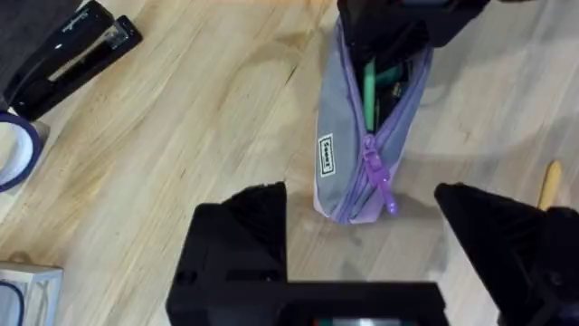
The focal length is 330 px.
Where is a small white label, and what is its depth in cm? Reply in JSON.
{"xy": [327, 155], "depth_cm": 32.0}
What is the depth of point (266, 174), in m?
0.38
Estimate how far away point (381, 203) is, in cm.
32.8
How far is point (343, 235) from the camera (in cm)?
35.5
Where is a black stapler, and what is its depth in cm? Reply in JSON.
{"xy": [73, 54], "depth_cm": 39.8}
